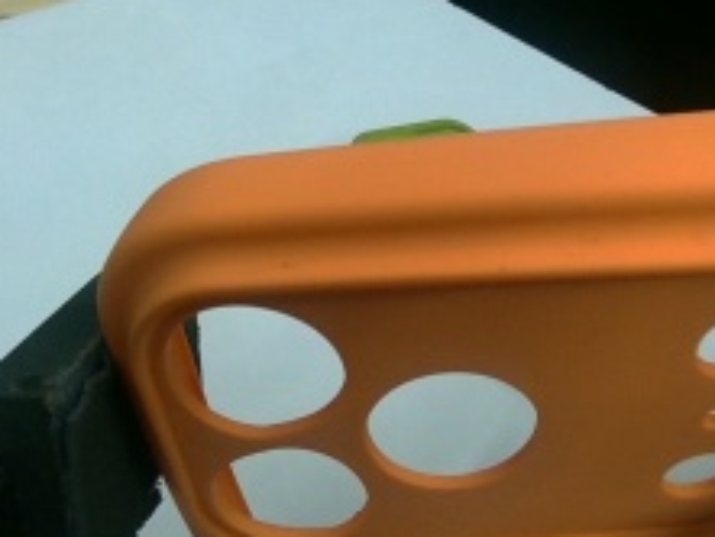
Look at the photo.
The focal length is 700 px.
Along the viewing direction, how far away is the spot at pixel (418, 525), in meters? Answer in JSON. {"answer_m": 0.085}
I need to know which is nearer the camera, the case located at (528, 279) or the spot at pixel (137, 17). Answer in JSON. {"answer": "case located at (528, 279)"}
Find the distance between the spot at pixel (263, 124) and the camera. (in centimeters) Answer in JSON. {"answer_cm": 35.0}
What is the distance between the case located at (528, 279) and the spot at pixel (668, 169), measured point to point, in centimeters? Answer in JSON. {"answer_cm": 1.5}
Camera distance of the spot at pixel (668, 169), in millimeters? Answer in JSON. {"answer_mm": 59}
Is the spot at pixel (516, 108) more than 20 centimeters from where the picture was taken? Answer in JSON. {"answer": true}
